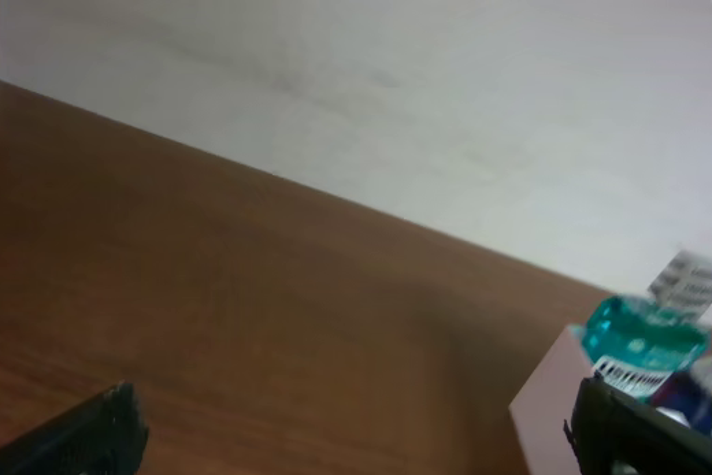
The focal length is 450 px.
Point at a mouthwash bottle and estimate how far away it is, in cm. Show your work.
Pixel: (644, 340)
Endpoints: (641, 296), (693, 361)
Apparent span = √((693 - 641)² + (361 - 296)²) = 83 px
Real span ≈ 5.5 cm
Distance = focal length × real span / apparent span = 450 × 5.5 / 83 = 29.8 cm
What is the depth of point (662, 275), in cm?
29.1
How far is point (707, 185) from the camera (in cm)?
57.2
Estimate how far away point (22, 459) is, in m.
0.063
